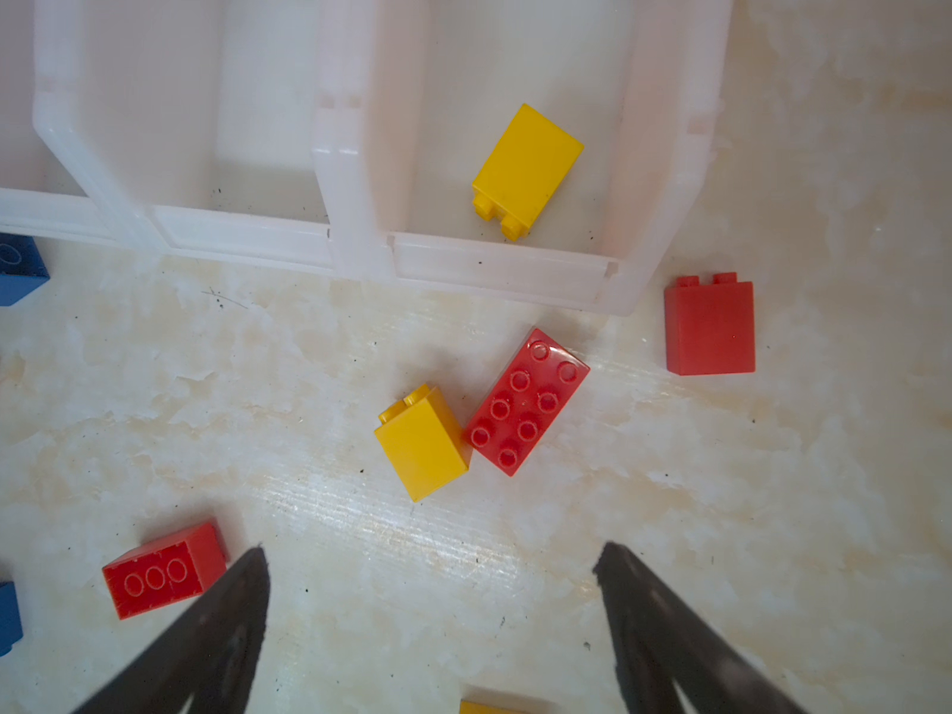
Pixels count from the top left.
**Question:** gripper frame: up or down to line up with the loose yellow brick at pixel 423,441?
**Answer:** down

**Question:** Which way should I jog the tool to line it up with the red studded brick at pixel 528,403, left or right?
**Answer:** right

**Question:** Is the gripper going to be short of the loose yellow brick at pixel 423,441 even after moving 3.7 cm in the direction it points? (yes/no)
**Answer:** yes

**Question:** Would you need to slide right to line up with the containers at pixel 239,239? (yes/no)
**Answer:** no

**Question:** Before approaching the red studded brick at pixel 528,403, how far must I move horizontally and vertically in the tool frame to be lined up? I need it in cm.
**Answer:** right by 4.9 cm; down by 2.7 cm

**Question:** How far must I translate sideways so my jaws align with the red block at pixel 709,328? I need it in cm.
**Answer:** right by 12.8 cm

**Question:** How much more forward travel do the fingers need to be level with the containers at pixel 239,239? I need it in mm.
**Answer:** 132 mm

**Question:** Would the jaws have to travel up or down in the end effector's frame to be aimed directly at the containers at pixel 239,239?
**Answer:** up

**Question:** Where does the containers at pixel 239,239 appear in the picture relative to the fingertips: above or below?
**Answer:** above

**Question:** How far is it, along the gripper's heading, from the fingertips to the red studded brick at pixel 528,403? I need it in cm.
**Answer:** 10.1 cm

